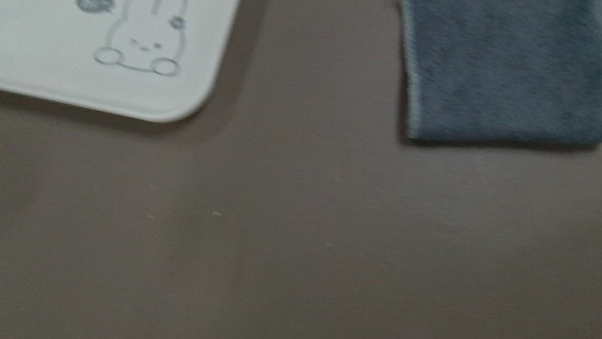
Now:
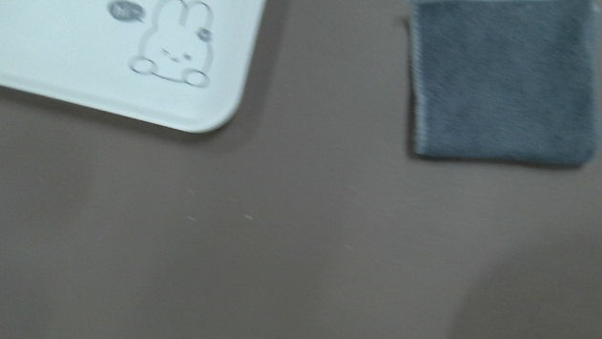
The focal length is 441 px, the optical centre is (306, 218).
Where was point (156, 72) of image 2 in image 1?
[123, 62]
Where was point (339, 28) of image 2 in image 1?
[320, 11]
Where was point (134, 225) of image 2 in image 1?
[89, 227]
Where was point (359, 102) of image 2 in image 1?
[344, 86]
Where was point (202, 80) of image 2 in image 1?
[172, 69]
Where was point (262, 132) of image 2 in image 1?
[236, 121]
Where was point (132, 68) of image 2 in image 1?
[96, 59]
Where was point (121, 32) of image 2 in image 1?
[88, 23]
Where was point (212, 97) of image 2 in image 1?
[181, 86]
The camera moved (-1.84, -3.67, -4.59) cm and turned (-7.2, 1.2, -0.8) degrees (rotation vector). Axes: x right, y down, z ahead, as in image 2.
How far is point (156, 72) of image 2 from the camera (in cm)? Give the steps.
In image 1: (123, 62)
Lens distortion: small
Without the rotation = (123, 62) rotated by (7.2, -1.2, 0.8) degrees = (104, -8)
Shift in y = -8 - 72 = -80 px
Pixels from centre = -8 - 218 = -226 px
Depth = (focal length · move down - pixels from centre · move ahead) / shift = (441 · (-3.67) - (-226) · (-4.59)) / (-80) = (-1618.47 - 1037.34) / (-80) = -2655.81 / (-80) = 33.2 cm
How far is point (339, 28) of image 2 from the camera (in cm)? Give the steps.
In image 1: (320, 11)
Lens distortion: small
Without the rotation = (320, 11) rotated by (7.2, -1.2, 0.8) degrees = (315, -61)
Shift in y = -61 - 28 = -89 px
Pixels from centre = -61 - 218 = -279 px
Depth = (focal length · move down - pixels from centre · move ahead) / shift = (441 · (-3.67) - (-279) · (-4.59)) / (-89) = (-1618.47 - 1280.61) / (-89) = -2899.08 / (-89) = 32.6 cm
